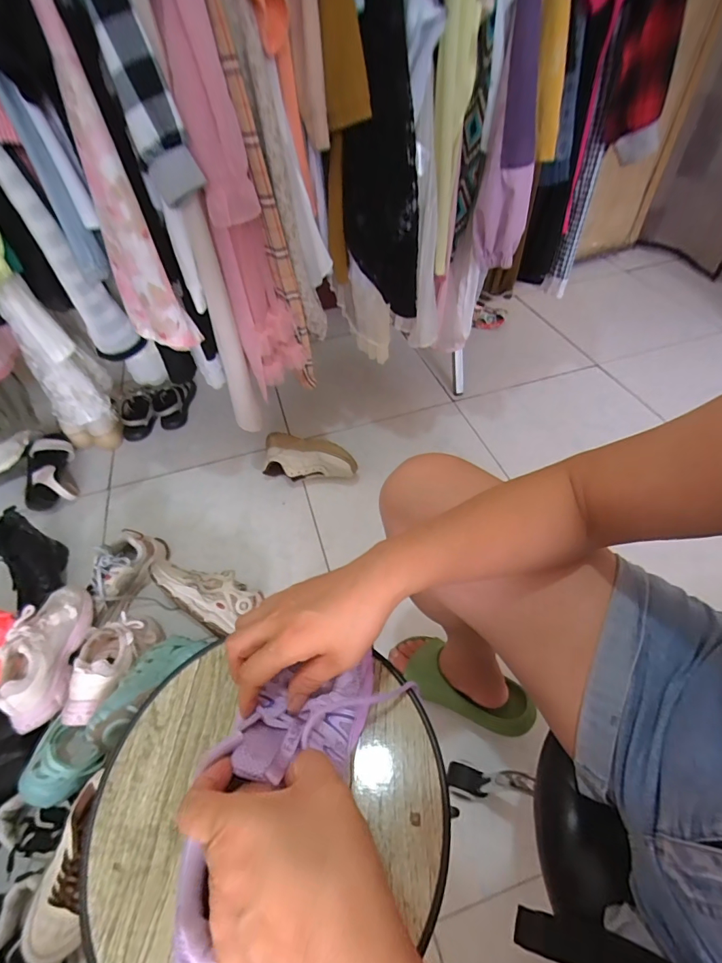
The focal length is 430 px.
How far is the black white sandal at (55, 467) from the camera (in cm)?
112.4
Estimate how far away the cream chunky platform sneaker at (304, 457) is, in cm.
108.3
